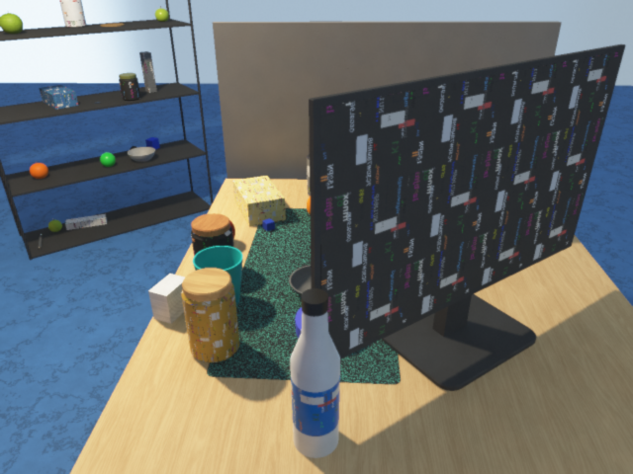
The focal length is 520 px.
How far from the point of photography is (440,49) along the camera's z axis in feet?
4.377

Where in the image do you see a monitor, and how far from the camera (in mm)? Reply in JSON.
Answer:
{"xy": [450, 202], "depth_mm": 695}

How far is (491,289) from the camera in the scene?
981mm

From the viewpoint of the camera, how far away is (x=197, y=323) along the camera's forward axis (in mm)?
768

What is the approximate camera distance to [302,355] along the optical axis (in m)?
0.591

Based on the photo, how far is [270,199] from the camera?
47.22 inches

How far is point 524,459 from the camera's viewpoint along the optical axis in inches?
25.71

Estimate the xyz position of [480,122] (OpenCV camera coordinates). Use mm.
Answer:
(210, -147, 663)

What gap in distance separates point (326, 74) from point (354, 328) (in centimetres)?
88.9

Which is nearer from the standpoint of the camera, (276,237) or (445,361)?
(445,361)

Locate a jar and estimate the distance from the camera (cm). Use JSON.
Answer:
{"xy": [211, 314], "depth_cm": 75.9}

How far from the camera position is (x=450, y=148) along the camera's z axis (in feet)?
2.131

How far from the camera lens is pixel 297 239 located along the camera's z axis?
3.793 feet

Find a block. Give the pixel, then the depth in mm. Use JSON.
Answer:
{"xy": [167, 298], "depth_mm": 872}

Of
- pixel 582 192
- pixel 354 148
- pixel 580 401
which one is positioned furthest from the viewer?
pixel 582 192

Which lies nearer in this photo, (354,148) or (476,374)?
(354,148)

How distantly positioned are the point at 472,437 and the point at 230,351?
37.4 cm

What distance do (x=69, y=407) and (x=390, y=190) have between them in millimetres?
1369

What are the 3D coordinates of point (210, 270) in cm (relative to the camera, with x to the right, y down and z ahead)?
(-16.5, 5.1, 80.0)

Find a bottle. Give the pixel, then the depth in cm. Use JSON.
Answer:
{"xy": [315, 380], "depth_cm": 59.2}

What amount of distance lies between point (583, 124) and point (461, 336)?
0.386 meters
